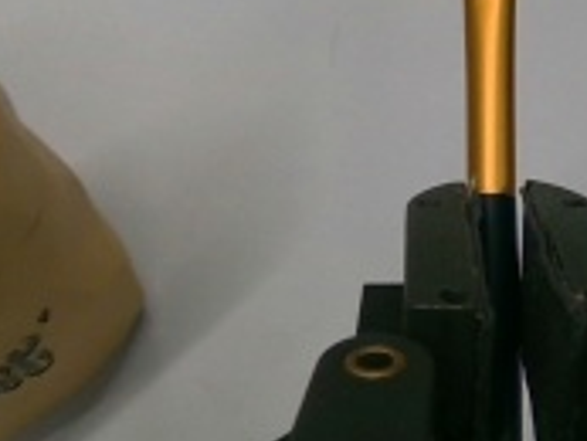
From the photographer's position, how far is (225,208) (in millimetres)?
217

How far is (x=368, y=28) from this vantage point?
0.23 m

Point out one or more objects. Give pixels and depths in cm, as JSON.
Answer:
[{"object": "small makeup brush", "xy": [490, 52], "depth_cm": 9.7}]

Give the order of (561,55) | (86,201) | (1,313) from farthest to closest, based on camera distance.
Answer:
(561,55)
(86,201)
(1,313)

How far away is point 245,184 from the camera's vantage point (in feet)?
0.72

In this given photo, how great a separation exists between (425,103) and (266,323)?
0.08m

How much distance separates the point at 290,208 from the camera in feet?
0.70

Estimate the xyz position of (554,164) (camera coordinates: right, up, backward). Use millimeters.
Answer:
(74, 16, -201)

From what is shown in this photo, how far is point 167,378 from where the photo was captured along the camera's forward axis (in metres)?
0.20

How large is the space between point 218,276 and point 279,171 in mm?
35

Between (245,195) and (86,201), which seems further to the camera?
(245,195)

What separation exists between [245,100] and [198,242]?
4.8cm

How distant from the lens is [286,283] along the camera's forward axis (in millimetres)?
203

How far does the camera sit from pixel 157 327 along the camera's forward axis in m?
0.20

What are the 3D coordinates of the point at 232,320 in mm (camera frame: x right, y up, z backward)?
(-15, -26, -201)

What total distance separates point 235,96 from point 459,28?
73 millimetres

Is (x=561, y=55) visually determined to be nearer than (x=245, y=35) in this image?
Yes

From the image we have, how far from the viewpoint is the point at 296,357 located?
193 millimetres
